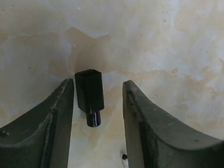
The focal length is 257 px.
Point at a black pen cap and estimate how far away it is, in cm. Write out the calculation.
Location: (89, 95)
Endpoints: (87, 70), (92, 127)
Span in pixels = sqrt((92 - 87)^2 + (127 - 70)^2) = 57 px
Actual span ≈ 3.6 cm
Depth = focal length * actual span / span in pixels = 257 * 3.6 / 57 = 16.2 cm
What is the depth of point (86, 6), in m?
0.15
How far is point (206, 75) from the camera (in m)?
0.22
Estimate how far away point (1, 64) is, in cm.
13.2
